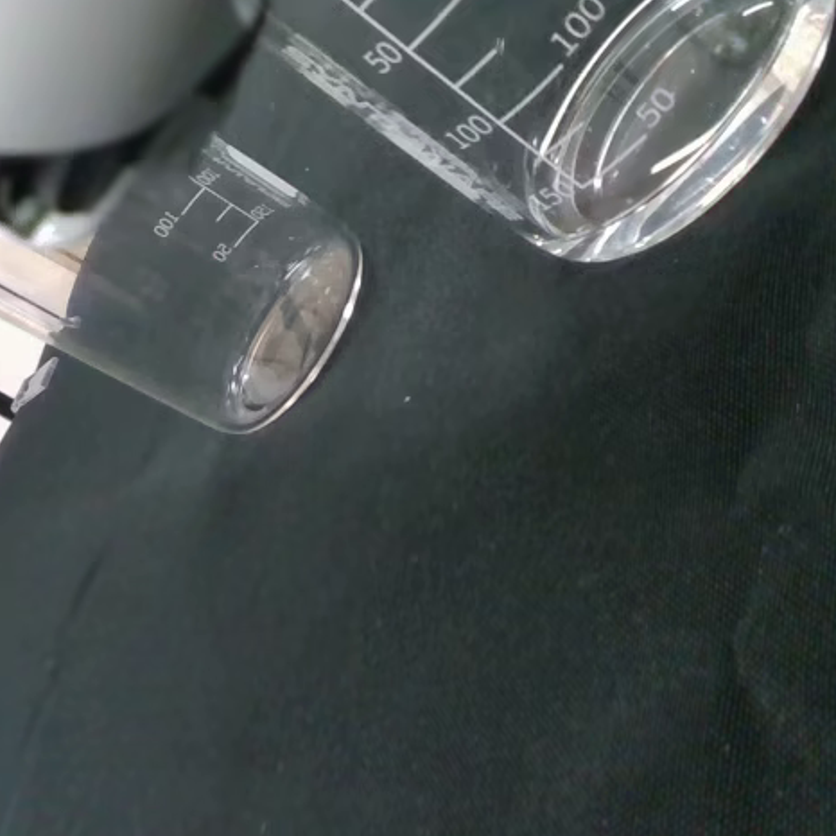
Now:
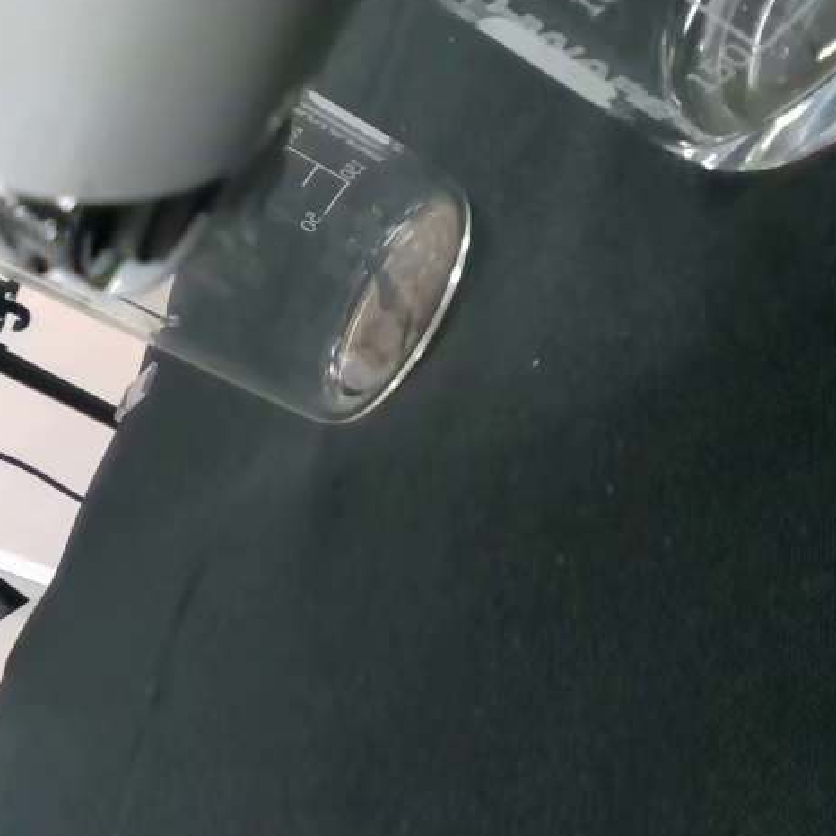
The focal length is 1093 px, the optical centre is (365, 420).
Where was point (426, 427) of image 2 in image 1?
[314, 443]
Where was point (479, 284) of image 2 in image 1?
[367, 322]
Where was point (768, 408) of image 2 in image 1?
[569, 451]
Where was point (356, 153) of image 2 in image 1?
[266, 199]
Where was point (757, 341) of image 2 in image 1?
[567, 399]
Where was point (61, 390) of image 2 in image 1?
out of view
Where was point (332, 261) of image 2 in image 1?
[239, 290]
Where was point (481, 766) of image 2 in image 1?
[344, 718]
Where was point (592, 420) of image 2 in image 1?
[446, 449]
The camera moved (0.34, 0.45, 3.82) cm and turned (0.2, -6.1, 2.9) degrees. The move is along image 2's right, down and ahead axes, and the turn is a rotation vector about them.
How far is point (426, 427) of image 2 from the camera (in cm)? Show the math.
Match in image 1: (314, 443)
Lens distortion: small
With the camera's turn undone = (314, 443) rotated by (-0.2, 6.1, -2.9) degrees = (432, 446)
Shift in y = 446 - 427 = 19 px
Pixels from centre = 446 - 420 = 26 px
Depth = (focal length * move down - pixels from centre * move ahead) / shift = (1093 * 0.45 - 26 * 3.82) / 19 = (491.85 - 99.32) / 19 = 392.53 / 19 = 20.7 cm
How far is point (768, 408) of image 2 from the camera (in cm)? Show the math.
Match in image 1: (569, 451)
Lens distortion: small
With the camera's turn undone = (569, 451) rotated by (-0.2, 6.1, -2.9) degrees = (694, 442)
Shift in x = 694 - 768 = -74 px
Pixels from centre = 694 - 365 = 329 px
Depth = (focal length * move right - pixels from centre * move ahead) / shift = (1093 * 0.34 - 329 * 3.82) / (-74) = (371.62 - 1256.78) / (-74) = -885.16 / (-74) = 12.0 cm
